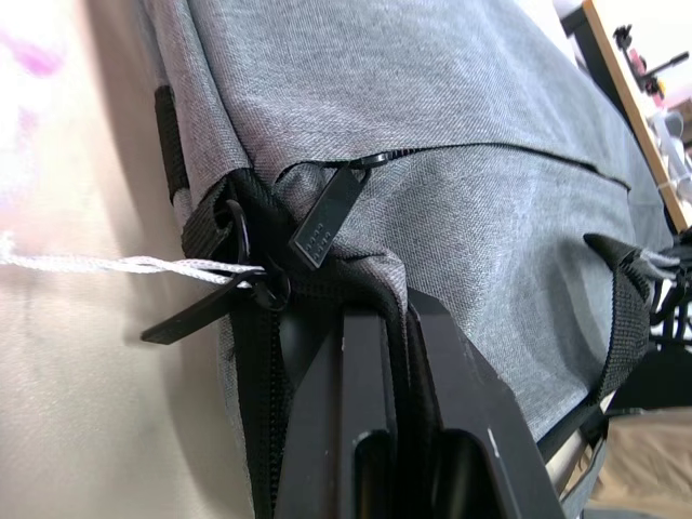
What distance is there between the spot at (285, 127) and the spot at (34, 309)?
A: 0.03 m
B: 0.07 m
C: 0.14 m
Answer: B
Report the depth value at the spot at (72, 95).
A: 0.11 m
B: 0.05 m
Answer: A
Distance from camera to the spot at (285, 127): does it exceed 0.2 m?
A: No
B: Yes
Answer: A
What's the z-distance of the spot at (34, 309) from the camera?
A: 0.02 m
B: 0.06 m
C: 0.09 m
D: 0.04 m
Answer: C
